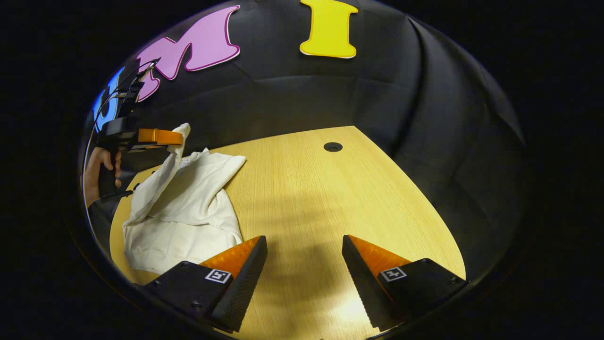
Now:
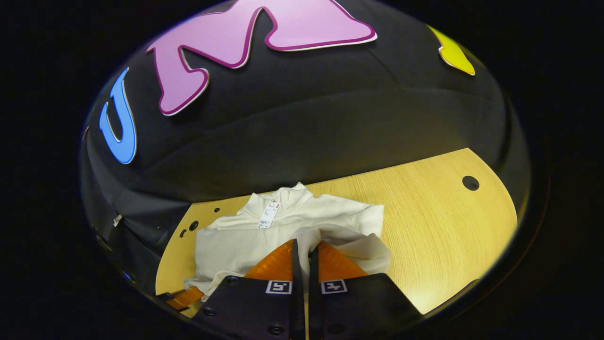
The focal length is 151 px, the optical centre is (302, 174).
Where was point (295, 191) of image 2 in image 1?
[201, 153]
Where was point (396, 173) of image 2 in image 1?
[269, 140]
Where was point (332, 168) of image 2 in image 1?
[223, 137]
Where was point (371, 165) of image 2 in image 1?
[250, 135]
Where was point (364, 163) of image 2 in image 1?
[243, 132]
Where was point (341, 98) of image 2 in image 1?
[219, 92]
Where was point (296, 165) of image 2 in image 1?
[200, 134]
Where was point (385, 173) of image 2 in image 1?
[261, 140]
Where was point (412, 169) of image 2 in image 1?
[283, 137]
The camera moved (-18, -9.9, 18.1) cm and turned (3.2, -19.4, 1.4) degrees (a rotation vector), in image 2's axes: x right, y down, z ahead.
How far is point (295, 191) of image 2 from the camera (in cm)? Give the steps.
In image 1: (201, 153)
Lens distortion: too large to triangulate
Depth ≈ 39.0 cm
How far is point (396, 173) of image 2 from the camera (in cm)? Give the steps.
In image 1: (269, 140)
Lens distortion: too large to triangulate
Depth ≈ 33.1 cm
